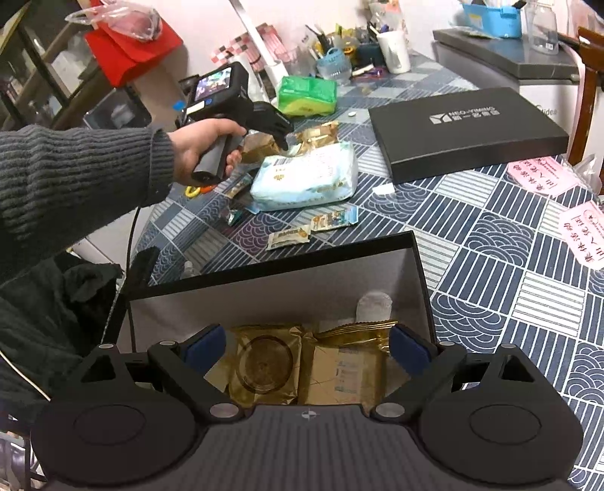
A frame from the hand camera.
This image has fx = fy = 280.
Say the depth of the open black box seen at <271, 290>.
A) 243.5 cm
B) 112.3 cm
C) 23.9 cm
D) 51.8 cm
C
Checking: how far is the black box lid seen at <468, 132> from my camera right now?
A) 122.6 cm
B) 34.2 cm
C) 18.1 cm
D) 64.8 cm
B
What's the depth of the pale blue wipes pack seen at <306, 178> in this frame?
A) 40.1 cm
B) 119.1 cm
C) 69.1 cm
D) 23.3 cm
A
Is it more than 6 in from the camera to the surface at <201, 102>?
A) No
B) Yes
B
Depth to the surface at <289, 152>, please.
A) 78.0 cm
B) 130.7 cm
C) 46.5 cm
C
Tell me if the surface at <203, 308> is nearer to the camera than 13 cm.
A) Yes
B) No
B
